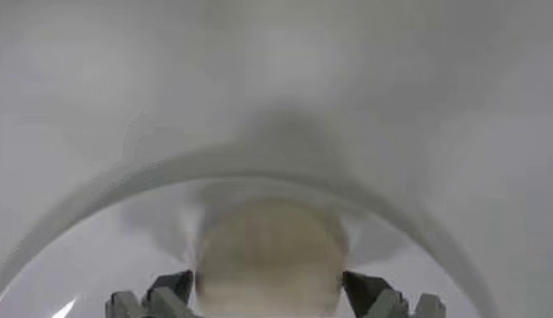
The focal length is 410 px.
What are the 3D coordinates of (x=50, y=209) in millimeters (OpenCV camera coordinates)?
(-139, 31, 242)

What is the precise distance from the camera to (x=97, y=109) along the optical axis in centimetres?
25.3

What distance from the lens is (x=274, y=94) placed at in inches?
10.32

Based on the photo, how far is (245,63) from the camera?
0.26 metres

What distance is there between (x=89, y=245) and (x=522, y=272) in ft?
0.85

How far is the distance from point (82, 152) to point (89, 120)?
0.069ft

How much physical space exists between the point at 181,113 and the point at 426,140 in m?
0.15

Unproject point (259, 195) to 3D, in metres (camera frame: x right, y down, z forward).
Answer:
(-0.010, 0.020, 0.228)

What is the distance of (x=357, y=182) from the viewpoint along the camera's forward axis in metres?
0.26

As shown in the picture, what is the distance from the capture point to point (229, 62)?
10.35 inches

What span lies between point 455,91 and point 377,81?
50 millimetres

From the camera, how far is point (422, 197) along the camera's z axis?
26.0cm

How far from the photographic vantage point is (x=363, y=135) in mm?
263

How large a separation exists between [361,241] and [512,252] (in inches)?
3.98

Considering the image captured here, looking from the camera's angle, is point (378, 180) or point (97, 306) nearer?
point (97, 306)

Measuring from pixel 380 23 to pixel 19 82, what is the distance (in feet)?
0.76

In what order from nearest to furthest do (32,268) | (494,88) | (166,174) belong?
(32,268) < (166,174) < (494,88)

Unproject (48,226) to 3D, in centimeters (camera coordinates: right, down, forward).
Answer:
(-14.0, 4.1, 24.1)

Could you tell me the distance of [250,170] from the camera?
10.03 inches

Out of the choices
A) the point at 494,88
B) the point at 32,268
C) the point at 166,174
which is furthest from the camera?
the point at 494,88

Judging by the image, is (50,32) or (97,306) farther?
(50,32)

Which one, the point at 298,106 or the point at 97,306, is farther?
the point at 298,106

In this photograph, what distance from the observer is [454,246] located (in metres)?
0.26
